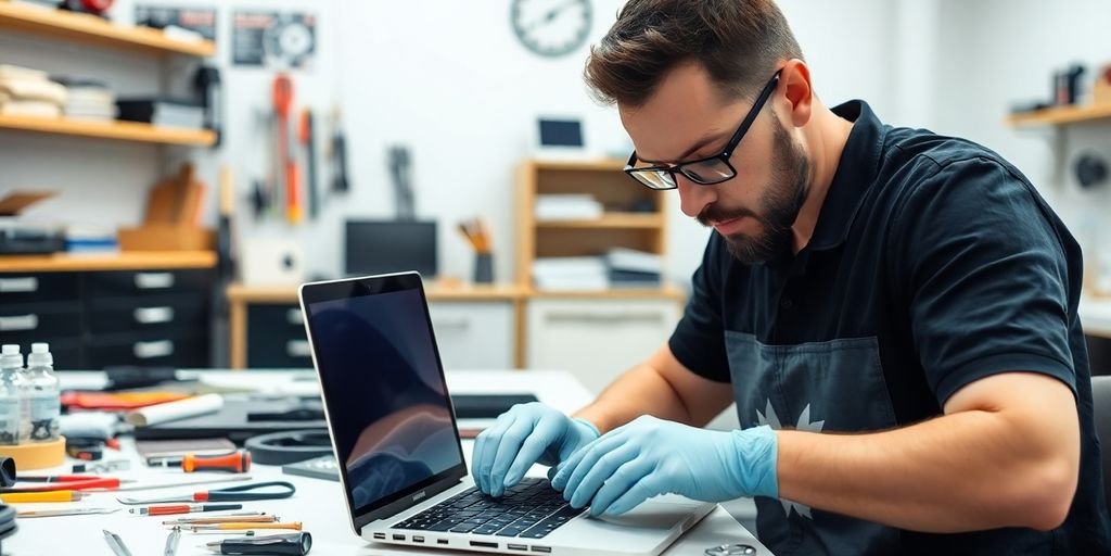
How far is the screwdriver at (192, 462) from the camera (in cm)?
131.9
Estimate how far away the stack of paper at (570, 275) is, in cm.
396.1
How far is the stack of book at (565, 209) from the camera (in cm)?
402.3
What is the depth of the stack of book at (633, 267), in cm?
399.6
